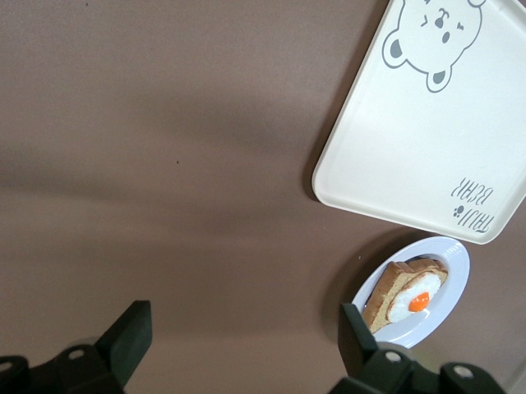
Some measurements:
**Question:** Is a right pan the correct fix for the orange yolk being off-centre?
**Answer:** Yes

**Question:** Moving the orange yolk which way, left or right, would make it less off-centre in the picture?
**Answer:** Left

